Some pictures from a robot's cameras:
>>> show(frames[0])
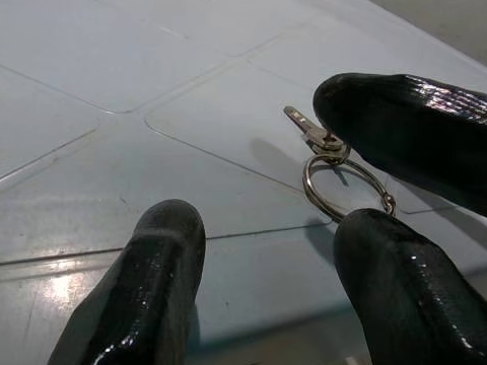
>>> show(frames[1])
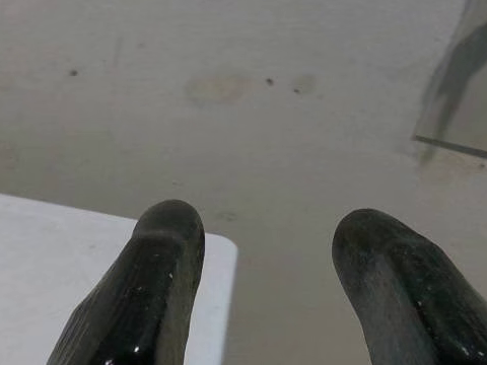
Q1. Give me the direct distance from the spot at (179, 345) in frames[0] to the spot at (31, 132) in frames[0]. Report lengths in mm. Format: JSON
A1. {"result_mm": 92}

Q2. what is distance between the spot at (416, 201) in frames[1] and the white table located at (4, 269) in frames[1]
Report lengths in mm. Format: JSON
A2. {"result_mm": 454}

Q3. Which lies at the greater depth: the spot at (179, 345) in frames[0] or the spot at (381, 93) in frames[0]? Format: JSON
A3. {"result": "spot at (381, 93) in frames[0]"}

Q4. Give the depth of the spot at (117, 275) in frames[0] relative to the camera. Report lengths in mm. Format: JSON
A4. {"result_mm": 72}

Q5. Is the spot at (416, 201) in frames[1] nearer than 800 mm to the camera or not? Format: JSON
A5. {"result": true}

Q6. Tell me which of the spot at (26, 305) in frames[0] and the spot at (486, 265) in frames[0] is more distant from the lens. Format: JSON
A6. {"result": "spot at (486, 265) in frames[0]"}

